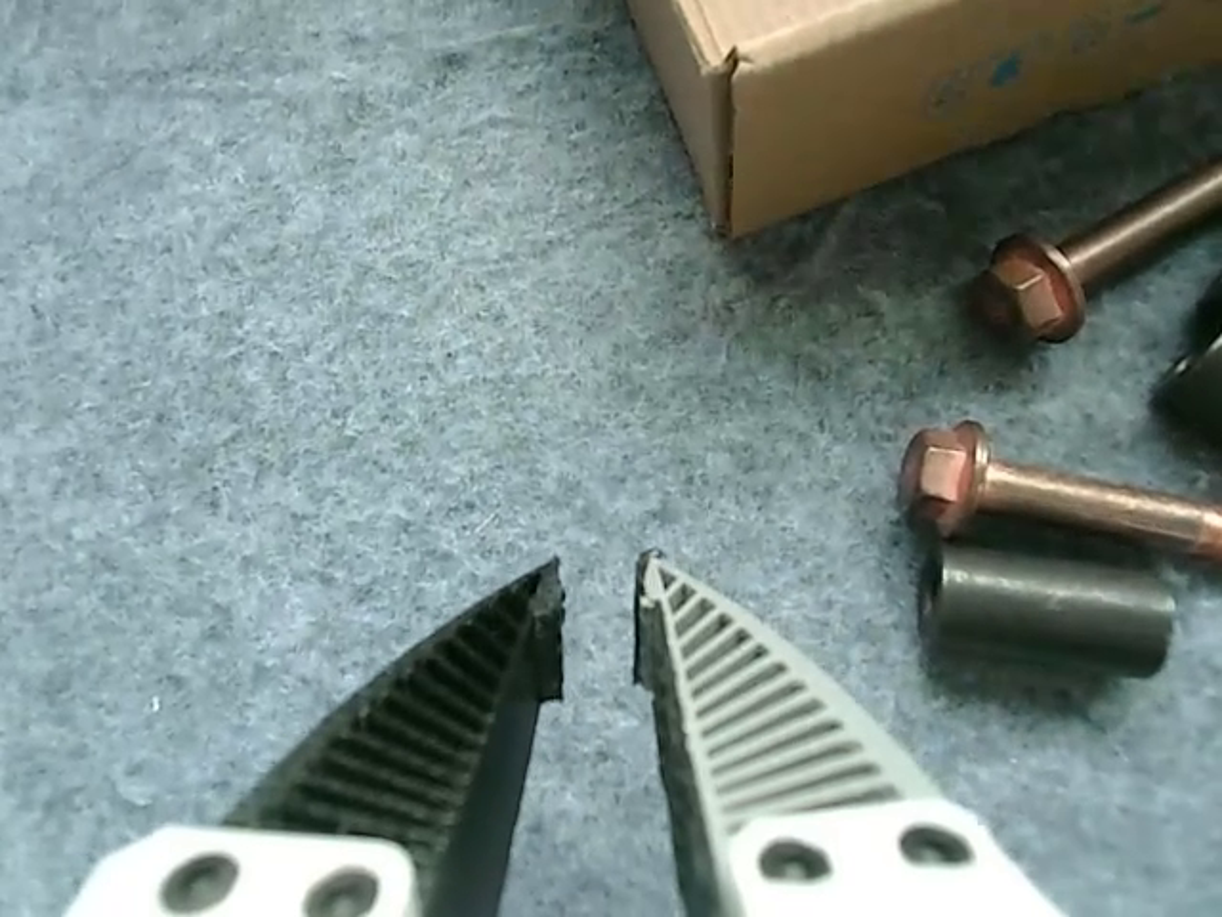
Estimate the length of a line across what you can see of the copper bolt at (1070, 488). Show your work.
Physical span: about 4.5 cm
Edges: (902, 473), (1183, 498)
Span in the image = sqrt((1183 - 902)^2 + (498 - 473)^2) = 282 px
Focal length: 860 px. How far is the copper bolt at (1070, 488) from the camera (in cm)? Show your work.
Distance from the camera = focal length * physical span / span in the image = 860 * 4.5 / 282 = 13.7 cm
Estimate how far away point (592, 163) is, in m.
0.177
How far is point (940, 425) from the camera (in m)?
0.157
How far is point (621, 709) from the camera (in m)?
0.155
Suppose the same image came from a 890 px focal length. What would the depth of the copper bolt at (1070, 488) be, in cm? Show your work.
Distance from the camera = focal length * physical span / span in the image = 890 * 4.5 / 282 = 14.2 cm
